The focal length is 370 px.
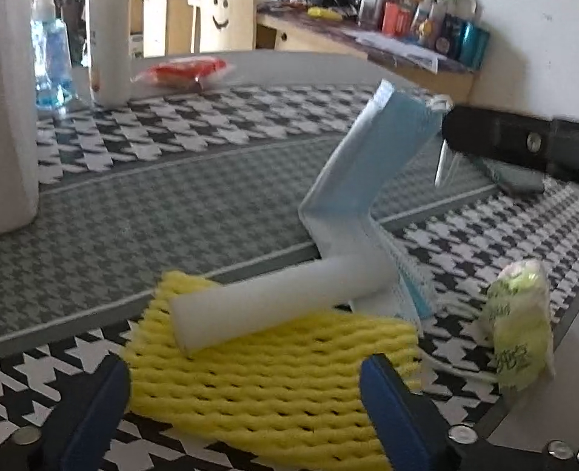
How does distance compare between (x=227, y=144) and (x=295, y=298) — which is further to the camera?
(x=227, y=144)

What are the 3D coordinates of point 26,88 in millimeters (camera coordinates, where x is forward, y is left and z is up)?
(184, 166, 100)

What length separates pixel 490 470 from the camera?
59 millimetres

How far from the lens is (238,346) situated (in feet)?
0.441

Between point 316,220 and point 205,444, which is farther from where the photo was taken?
point 316,220

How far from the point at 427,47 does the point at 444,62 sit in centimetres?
18.9

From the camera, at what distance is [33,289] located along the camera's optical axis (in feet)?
0.467

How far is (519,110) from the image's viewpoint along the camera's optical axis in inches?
37.69

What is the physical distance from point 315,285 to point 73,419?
0.351ft

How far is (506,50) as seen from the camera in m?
0.918

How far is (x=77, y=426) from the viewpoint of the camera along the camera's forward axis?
6.5 centimetres

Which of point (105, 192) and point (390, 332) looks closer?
point (390, 332)

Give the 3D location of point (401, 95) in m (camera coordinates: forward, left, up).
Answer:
(0.163, -0.054, 0.066)

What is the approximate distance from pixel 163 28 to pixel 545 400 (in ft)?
6.202

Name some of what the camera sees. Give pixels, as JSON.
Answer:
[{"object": "yellow foam mesh sleeve", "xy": [271, 377]}]

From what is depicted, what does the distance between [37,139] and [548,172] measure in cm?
32.3

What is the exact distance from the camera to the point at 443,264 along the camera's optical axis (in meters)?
0.213

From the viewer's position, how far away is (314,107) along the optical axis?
36.6cm
